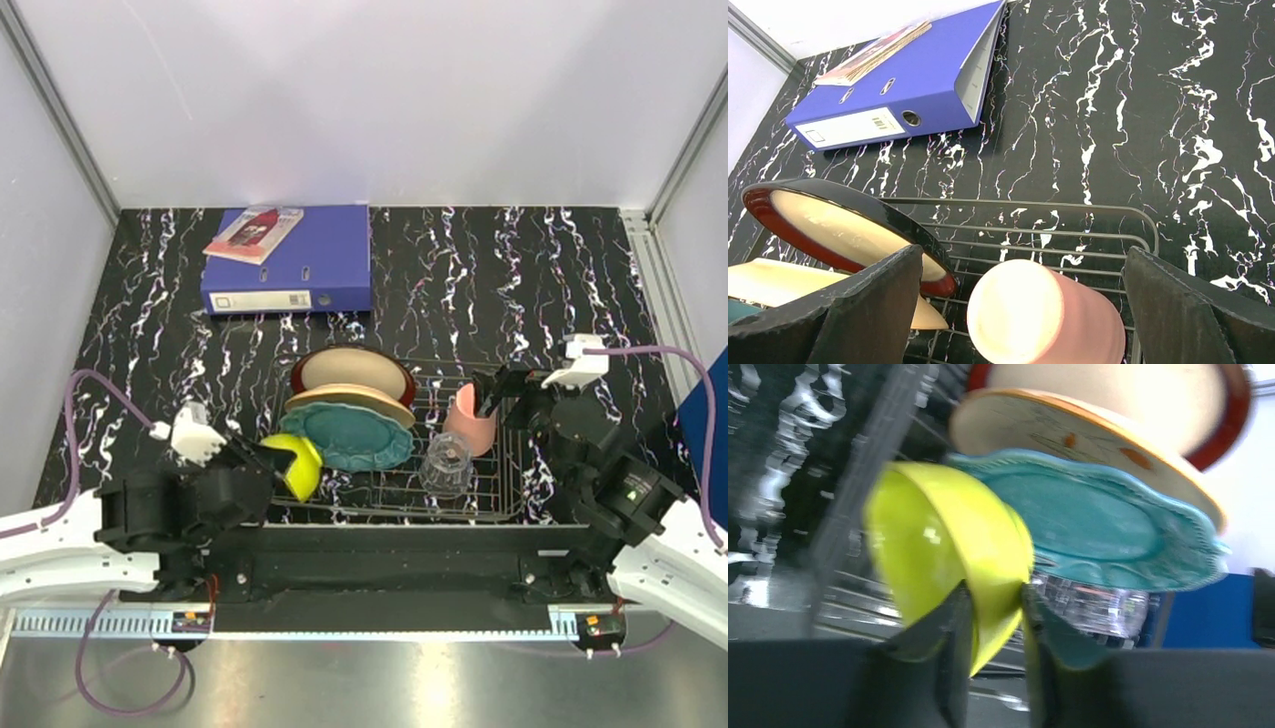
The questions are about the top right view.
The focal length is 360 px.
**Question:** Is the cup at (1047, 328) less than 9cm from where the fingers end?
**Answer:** Yep

